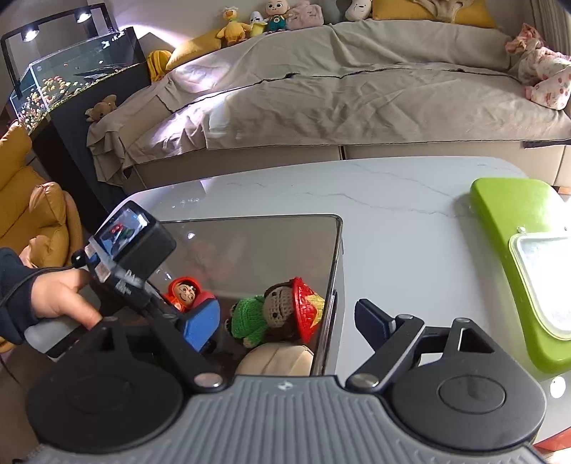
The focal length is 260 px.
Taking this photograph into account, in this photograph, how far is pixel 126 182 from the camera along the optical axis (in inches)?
50.26

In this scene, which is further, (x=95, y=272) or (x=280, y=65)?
(x=280, y=65)

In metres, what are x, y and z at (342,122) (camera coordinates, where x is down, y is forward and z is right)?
(-0.415, 0.863, 0.200)

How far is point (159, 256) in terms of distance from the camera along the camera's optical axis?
218 millimetres

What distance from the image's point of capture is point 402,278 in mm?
336

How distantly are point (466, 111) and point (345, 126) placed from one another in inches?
18.23

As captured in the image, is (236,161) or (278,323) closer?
(278,323)

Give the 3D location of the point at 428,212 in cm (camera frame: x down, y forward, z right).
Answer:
(-4.7, 40.7, 24.4)

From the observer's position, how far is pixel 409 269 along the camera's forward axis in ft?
1.124

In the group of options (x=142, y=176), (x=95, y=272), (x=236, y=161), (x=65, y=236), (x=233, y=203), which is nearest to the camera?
(x=95, y=272)

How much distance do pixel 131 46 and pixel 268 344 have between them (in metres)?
2.201

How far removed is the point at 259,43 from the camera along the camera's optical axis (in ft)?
3.902

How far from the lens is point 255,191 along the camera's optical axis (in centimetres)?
57.8

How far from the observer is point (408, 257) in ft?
1.174

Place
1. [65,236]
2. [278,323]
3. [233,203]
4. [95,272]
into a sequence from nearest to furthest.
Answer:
[95,272], [278,323], [233,203], [65,236]

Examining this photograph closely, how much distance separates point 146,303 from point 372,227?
0.345 meters

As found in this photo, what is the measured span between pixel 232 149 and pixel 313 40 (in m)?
0.797

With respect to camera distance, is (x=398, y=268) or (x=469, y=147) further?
(x=469, y=147)

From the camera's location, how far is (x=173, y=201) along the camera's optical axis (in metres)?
0.647

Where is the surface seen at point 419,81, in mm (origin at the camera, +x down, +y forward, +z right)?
(-622, 808, 525)

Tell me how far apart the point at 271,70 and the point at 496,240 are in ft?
4.608

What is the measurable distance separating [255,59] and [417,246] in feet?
4.607

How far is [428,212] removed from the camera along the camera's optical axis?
0.406m
